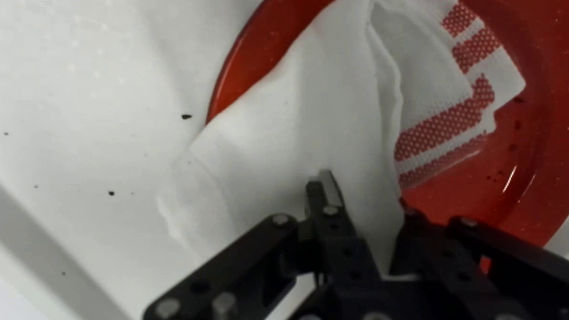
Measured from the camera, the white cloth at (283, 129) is 160 millimetres away.
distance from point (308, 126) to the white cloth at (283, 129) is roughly 11 millimetres
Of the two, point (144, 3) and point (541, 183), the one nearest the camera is point (144, 3).
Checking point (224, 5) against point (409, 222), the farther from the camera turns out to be point (224, 5).
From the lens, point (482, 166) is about 227 millimetres away.
